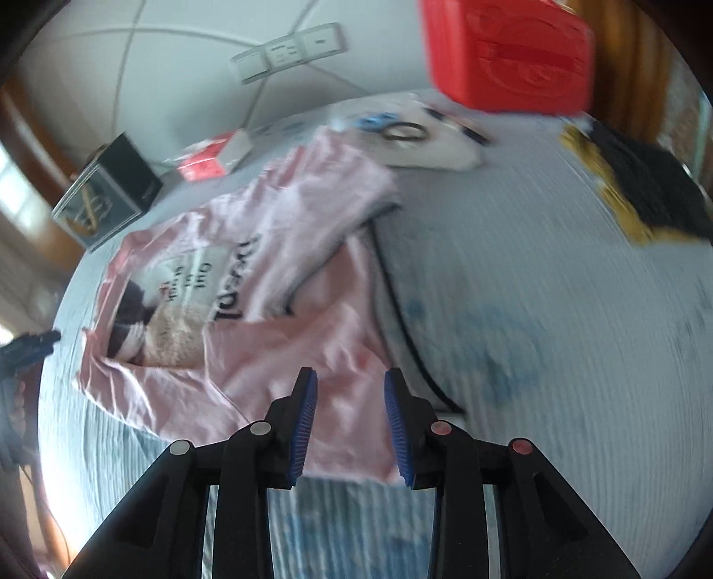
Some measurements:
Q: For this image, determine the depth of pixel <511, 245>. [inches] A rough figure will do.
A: 8
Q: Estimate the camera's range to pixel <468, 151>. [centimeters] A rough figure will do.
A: 28
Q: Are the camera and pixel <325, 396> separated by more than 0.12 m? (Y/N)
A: Y
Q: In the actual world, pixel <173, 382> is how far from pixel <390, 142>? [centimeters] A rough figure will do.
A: 38
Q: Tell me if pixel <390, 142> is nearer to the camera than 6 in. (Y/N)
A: N
